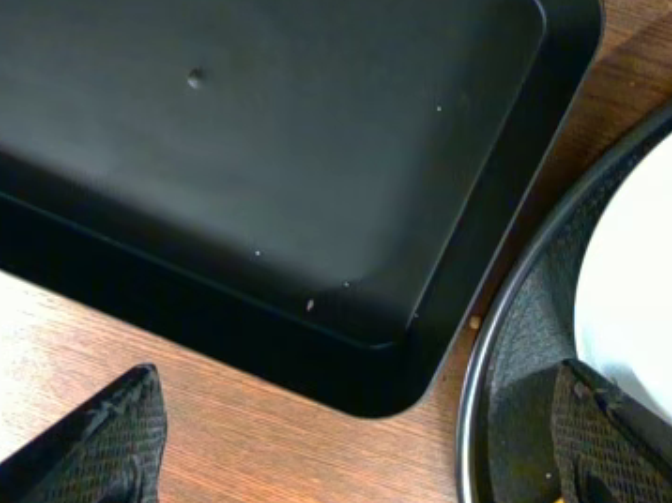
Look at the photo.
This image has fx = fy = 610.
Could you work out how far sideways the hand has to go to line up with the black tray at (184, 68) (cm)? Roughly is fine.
left: 7 centimetres
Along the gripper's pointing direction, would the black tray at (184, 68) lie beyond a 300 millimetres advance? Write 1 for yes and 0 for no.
0
